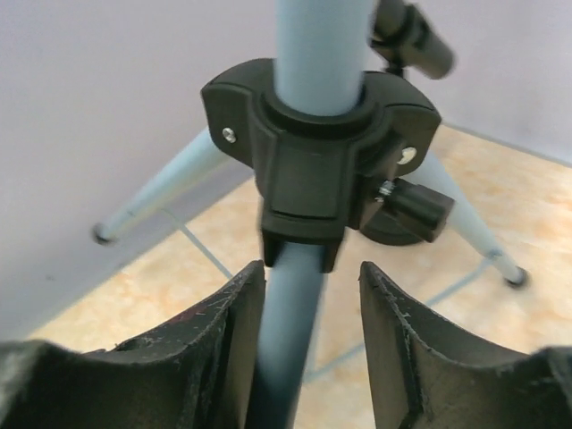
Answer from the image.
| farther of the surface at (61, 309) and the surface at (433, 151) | the surface at (433, 151) |
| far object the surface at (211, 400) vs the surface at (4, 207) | the surface at (4, 207) |
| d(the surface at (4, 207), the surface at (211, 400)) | 415 millimetres |
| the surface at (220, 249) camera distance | 441 millimetres |
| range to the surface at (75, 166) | 424 millimetres |
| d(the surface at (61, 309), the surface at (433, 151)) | 474 millimetres |
